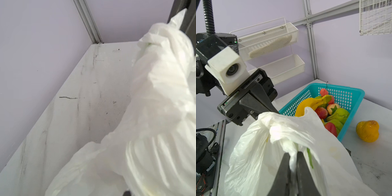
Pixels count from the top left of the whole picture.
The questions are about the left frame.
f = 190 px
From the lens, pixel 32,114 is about 61.4 centimeters away.
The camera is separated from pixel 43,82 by 64.3 centimeters.
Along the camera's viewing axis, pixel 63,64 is 70.6 centimeters out.
